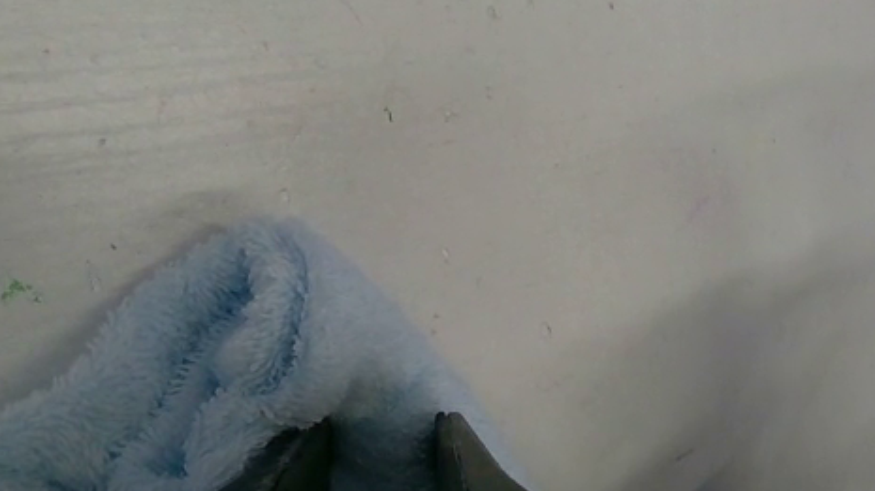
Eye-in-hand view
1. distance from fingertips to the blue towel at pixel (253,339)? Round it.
3 cm away.
